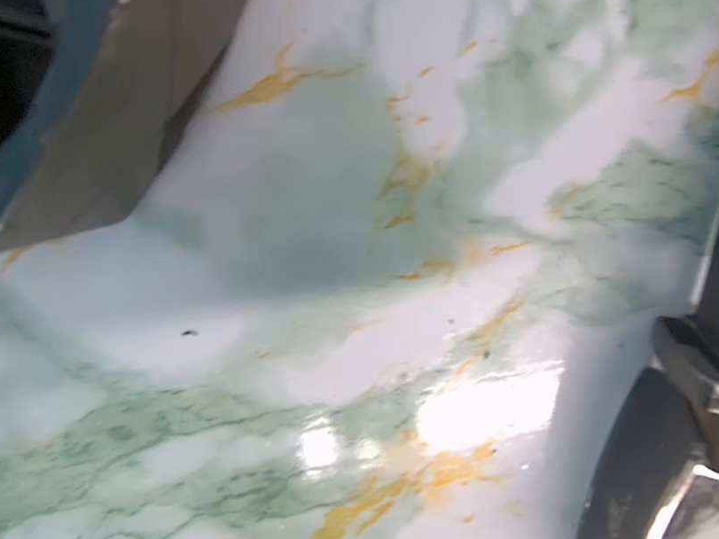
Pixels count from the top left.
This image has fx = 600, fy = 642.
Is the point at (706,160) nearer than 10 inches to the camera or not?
Yes
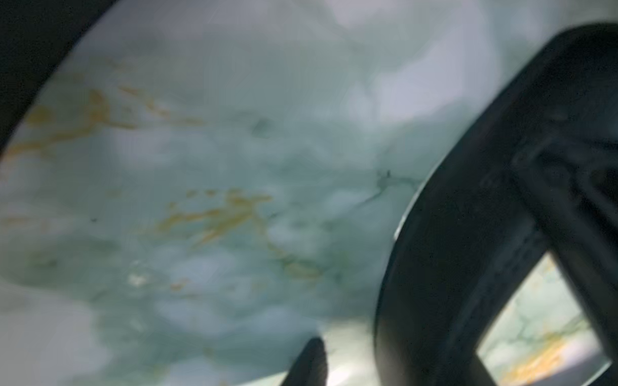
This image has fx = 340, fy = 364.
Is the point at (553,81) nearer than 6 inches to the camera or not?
Yes
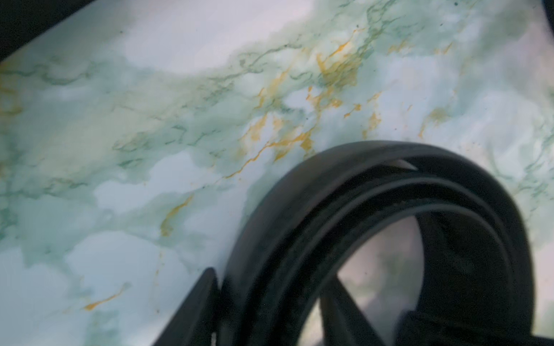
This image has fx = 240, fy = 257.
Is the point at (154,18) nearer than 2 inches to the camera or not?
No
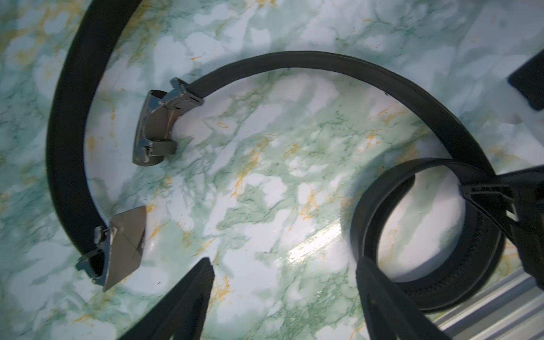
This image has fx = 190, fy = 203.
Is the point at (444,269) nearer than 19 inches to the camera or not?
Yes
